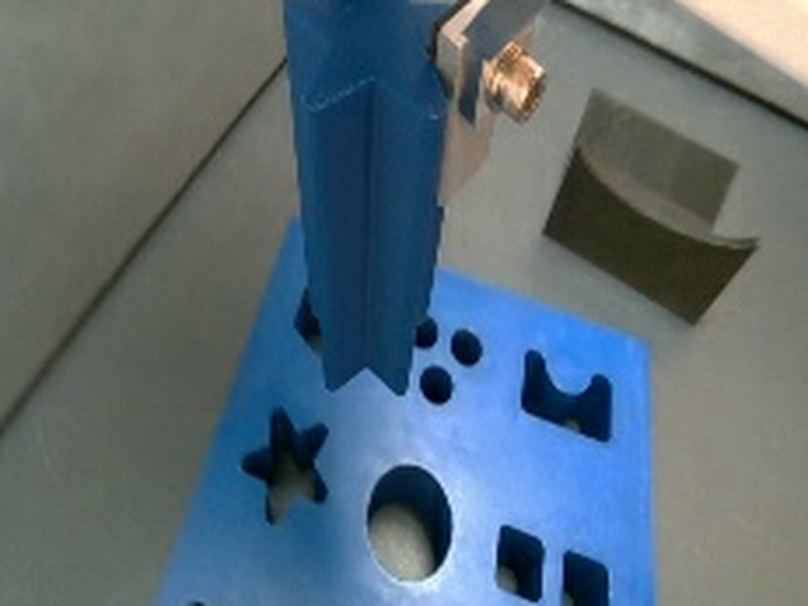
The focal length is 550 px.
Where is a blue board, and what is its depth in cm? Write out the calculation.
Position in the image: (519, 439)
Opposite edges: (211, 450), (648, 450)
Size in pixels = 648 − 211 = 437 px
Real size ≈ 23.6 cm
Depth = focal length × real size / size in pixels = 550 × 23.6 / 437 = 29.7 cm
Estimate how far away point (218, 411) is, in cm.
34.4
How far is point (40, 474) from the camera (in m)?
0.320
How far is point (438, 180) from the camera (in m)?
0.122
